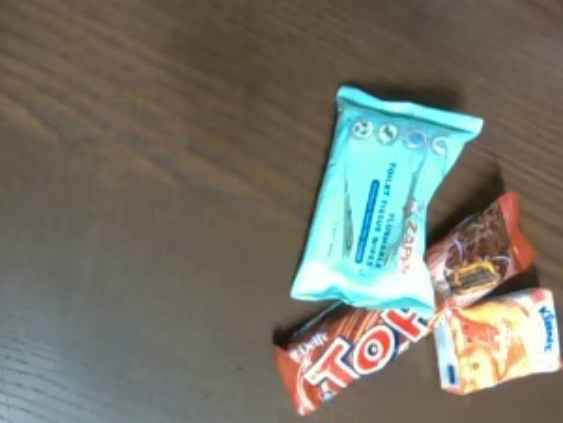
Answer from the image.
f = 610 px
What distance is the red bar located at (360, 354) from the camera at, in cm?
Close to 36.3 centimeters.
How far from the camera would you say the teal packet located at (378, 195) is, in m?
It's roughly 0.349 meters from the lens.
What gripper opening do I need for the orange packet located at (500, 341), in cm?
roughly 5.1 centimeters
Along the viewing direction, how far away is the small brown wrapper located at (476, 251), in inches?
That's 14.4 inches.
